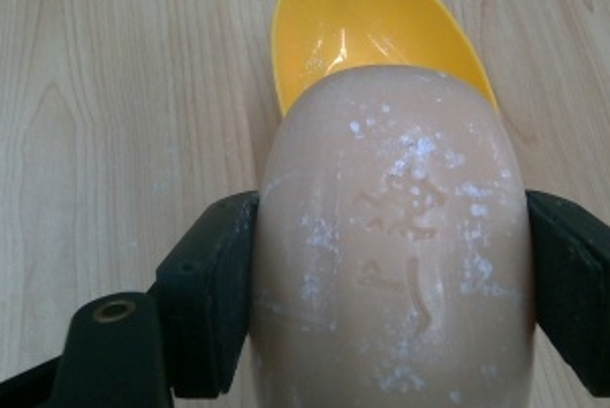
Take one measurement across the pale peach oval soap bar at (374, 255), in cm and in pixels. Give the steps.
Physical size ~ 5.1 cm
Edge pixels: (254, 255), (529, 255)
Size in the image = 529 - 254 = 275 px
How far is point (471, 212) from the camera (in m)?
0.074
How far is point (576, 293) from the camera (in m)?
0.074
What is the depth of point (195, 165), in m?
0.199
